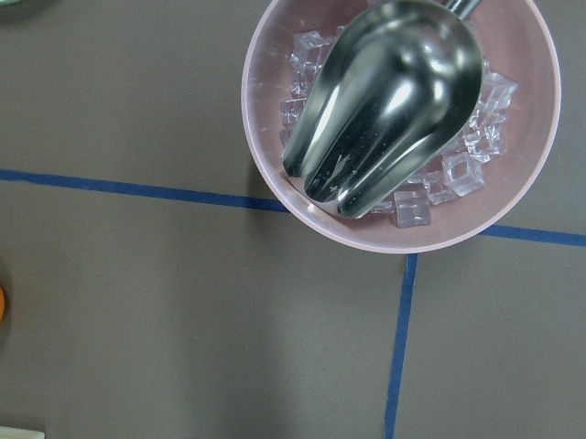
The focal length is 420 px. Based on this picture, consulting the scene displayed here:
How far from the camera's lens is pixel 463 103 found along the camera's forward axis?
0.271 m

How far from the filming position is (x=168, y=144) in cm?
36.8

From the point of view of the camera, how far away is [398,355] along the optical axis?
374mm

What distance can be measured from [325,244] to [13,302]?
287mm

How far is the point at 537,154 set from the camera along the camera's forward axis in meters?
0.277

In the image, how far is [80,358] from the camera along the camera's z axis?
0.382 meters

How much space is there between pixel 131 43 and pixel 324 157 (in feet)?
0.673

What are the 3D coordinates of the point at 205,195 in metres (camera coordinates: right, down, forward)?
(-0.077, -0.020, 0.370)

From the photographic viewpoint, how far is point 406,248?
276 mm

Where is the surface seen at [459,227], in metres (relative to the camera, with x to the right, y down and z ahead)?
(0.114, 0.006, 0.290)

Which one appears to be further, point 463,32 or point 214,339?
point 214,339

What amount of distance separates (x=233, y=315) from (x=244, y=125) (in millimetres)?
181

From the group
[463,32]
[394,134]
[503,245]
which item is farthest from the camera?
[503,245]

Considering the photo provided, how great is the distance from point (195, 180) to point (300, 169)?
114mm

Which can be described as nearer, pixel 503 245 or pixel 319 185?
pixel 319 185

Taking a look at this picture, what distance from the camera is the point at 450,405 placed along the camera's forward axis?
375mm

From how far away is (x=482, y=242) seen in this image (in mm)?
365

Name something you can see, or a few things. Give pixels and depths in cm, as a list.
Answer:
- pink bowl [301,206]: 29.0 cm
